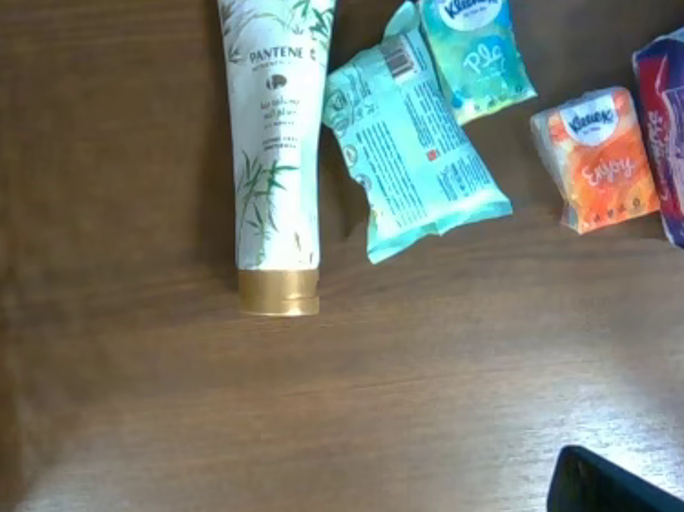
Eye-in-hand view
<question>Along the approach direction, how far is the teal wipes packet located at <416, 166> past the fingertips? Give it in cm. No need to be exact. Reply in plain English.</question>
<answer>The fingertips would draw level with the teal wipes packet located at <416, 166> after a forward move of 25 cm.</answer>
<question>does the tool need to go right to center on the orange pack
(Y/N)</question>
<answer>Y</answer>
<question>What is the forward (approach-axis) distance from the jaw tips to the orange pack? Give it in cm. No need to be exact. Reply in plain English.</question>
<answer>In the gripper's forward direction, the gap from the tips to the orange pack measures 27 cm.</answer>
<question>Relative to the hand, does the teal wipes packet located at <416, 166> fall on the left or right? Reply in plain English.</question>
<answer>The side of the gripper that the teal wipes packet located at <416, 166> is on is the right.</answer>
